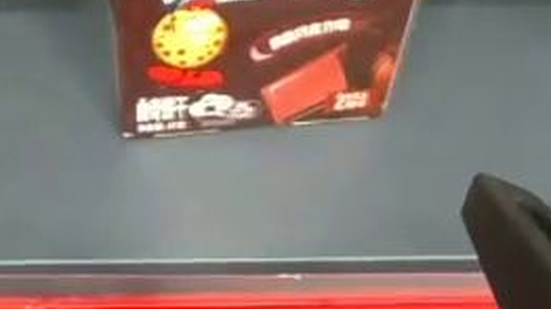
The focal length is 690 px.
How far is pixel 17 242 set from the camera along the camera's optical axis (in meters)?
0.20

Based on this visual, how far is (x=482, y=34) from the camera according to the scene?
295 millimetres

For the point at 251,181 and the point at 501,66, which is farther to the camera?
the point at 501,66

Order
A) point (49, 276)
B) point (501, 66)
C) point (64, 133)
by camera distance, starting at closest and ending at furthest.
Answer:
1. point (49, 276)
2. point (64, 133)
3. point (501, 66)

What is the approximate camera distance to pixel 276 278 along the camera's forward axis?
0.20 meters

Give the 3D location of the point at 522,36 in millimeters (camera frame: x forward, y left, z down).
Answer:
(296, -95, -46)

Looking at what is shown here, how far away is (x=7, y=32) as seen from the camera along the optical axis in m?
0.27

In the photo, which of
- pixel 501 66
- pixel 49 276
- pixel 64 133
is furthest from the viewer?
pixel 501 66

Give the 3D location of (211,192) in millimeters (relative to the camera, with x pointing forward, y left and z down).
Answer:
(219, 21, 12)

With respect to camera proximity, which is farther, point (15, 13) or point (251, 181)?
point (15, 13)

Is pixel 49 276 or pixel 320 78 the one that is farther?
pixel 320 78

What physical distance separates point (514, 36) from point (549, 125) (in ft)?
0.17

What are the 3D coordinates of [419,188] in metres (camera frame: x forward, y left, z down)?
(0.230, -0.044, 0.011)

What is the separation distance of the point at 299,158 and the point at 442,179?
4.6cm

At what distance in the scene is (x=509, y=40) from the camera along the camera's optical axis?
0.29 meters

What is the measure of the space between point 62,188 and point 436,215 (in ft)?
0.39

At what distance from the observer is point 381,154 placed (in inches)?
9.43

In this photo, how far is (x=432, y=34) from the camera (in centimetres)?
29.3

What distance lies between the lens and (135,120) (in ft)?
0.74

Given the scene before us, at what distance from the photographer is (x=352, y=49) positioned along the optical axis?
0.23 meters

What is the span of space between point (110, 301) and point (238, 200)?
2.10 inches

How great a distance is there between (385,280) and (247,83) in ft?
0.25

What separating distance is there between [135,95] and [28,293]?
73 mm
